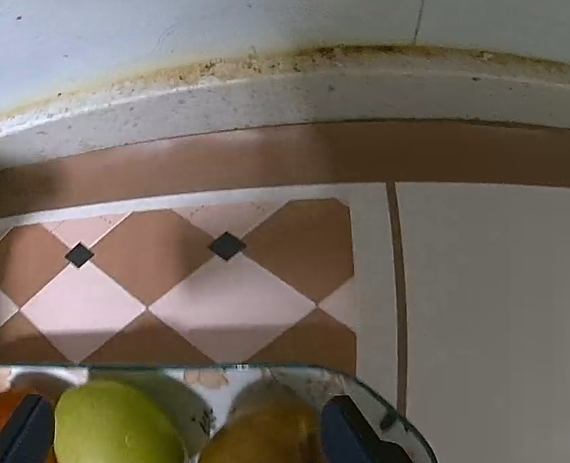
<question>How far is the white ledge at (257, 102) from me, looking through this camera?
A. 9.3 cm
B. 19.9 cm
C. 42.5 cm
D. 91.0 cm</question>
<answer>B</answer>
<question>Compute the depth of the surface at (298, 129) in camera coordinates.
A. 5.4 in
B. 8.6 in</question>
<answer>B</answer>
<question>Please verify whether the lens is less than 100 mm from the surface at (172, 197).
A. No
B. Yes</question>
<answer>A</answer>
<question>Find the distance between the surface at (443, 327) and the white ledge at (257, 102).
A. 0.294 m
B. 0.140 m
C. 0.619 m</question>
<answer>B</answer>
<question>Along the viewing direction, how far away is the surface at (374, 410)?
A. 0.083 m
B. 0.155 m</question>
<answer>B</answer>
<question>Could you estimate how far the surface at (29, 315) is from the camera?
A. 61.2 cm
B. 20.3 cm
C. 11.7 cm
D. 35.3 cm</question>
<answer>B</answer>
